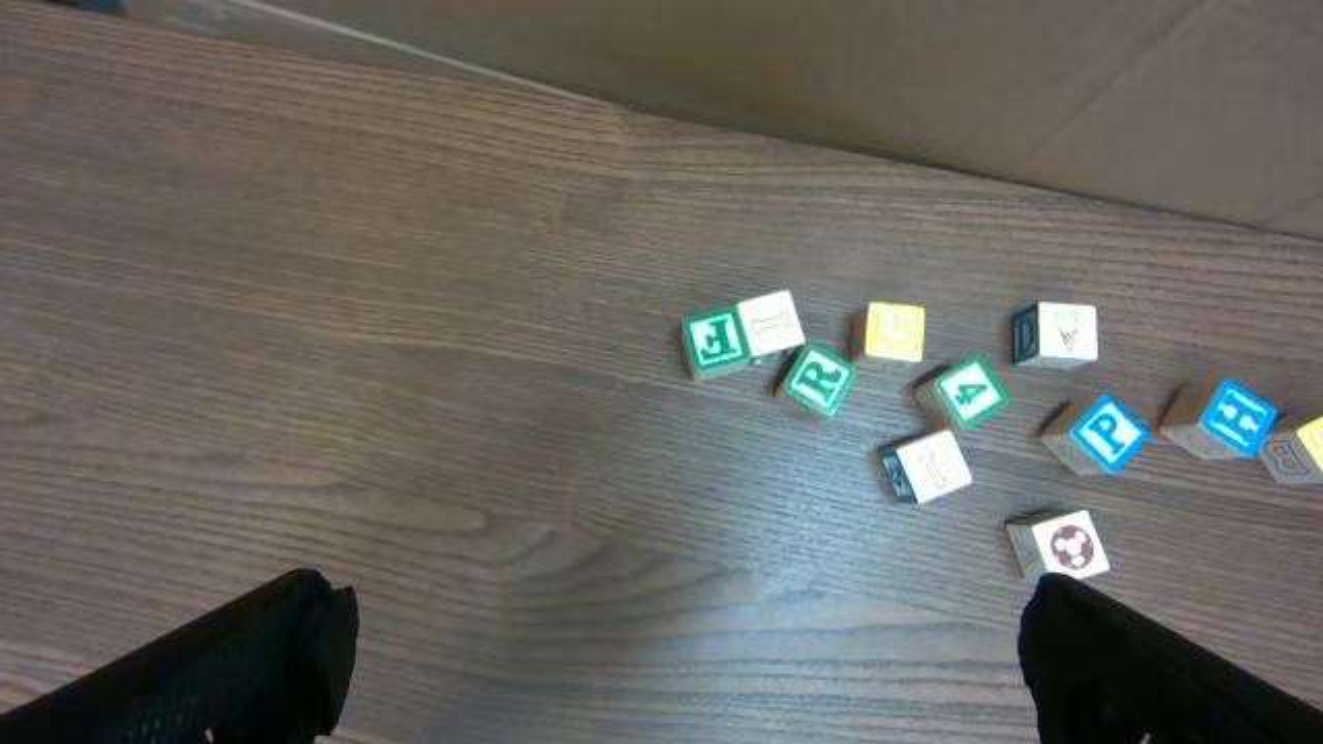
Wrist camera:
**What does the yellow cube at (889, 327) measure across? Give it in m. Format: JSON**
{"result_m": 0.035}

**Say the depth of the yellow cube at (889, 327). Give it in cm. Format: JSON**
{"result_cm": 35.6}

